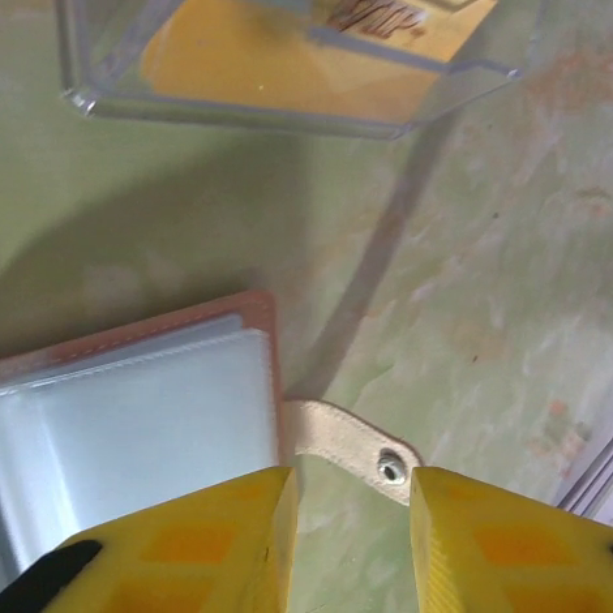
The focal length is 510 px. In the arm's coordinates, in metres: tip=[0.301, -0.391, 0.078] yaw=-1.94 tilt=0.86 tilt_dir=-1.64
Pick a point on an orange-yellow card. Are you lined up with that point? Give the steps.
Orange-yellow card: at (254, 59)
Spot straight below the gripper: (201, 377)
Offset right in the image: about 0.014 m
Offset up in the image: about 0.075 m
Image right, in the arm's axes = (cos(yaw), sin(yaw)) = (cos(-1.94), sin(-1.94)) = (-0.361, -0.933)
Image up, in the arm's axes = (-sin(yaw), cos(yaw)) = (0.933, -0.361)
Move = offset right * image right + offset up * image up = 0.014 * (-0.361, -0.933) + 0.075 * (0.933, -0.361) = (0.065, -0.040) m
Target = tip + move = (0.301, -0.391) + (0.065, -0.040) = (0.366, -0.431) m
Distance to move = sqrt(0.065^2 + (-0.040)^2) = 0.076 m
Lined up (within 0.02 m)? 0.076 >= 0.02, so no
